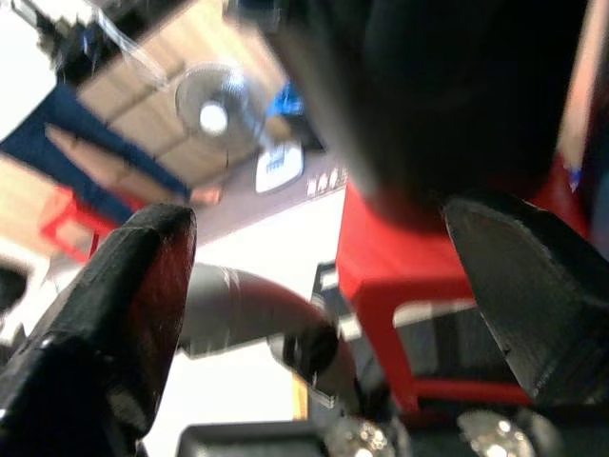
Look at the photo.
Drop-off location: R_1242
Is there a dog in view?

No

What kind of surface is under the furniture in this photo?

A pale, light-coloured floor

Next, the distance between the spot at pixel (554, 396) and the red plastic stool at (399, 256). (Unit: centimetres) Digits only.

38.4

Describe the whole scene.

A tilted, blurry view of an indoor room shows dark gripper fingers at the left and right edges. Between them are a bright red plastic stool with something dark on top and a grey, curved object on a pale floor. In the background there are a fan, another red stool and what looks like a person's legs in blue trousers.

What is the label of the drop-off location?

R_1242

